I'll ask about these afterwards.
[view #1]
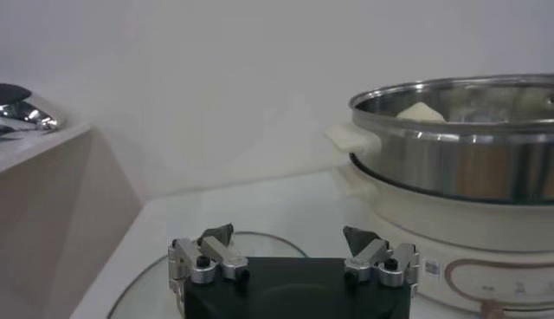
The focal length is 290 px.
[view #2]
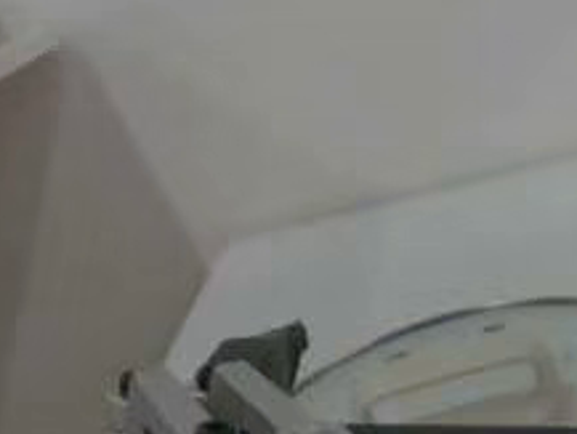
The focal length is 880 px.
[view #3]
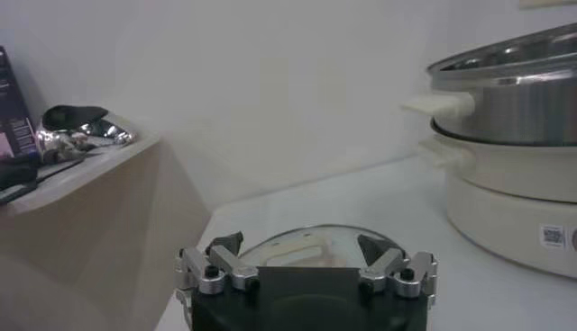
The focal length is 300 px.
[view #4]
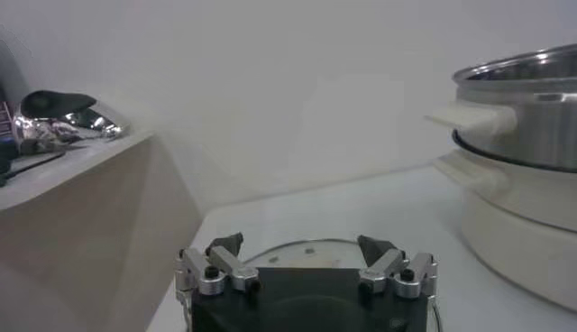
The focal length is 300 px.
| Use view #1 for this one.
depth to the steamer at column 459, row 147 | 250 mm |
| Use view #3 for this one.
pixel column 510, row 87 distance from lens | 255 mm |
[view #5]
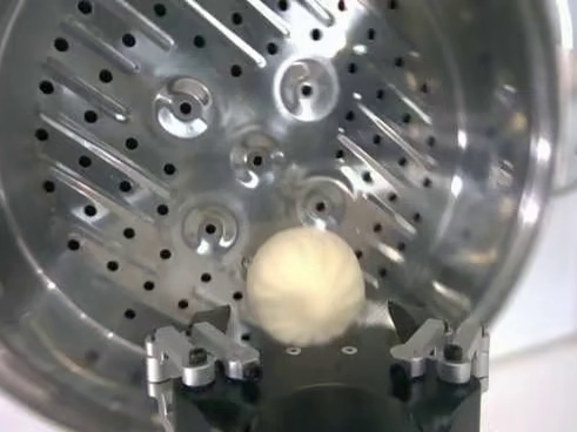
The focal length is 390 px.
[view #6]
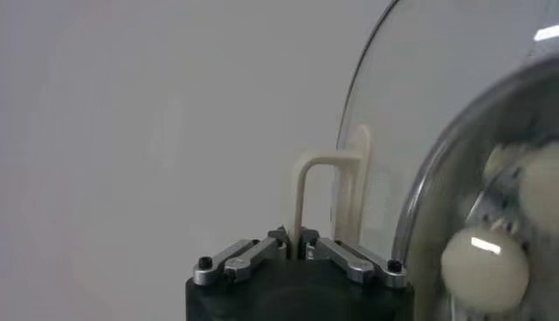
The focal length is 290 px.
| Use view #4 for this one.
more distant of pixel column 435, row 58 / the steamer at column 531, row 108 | Pixel column 435, row 58 |
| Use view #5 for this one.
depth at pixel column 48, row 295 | 222 mm |
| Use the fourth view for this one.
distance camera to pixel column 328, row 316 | 122 mm |
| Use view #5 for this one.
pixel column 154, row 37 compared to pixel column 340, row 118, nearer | Pixel column 154, row 37 |
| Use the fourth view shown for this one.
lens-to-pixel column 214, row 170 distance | 659 mm |
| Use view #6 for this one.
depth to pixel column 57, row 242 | 519 mm |
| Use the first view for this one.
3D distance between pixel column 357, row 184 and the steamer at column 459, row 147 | 125 mm |
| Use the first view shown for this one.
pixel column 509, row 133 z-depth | 230 mm |
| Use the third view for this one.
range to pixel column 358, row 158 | 688 mm |
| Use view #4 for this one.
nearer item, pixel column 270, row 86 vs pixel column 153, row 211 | Pixel column 270, row 86 |
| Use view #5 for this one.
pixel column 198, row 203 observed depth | 241 mm |
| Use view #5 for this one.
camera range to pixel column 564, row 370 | 475 mm |
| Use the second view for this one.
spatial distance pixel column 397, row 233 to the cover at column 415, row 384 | 297 mm |
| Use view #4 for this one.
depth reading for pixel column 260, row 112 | 614 mm |
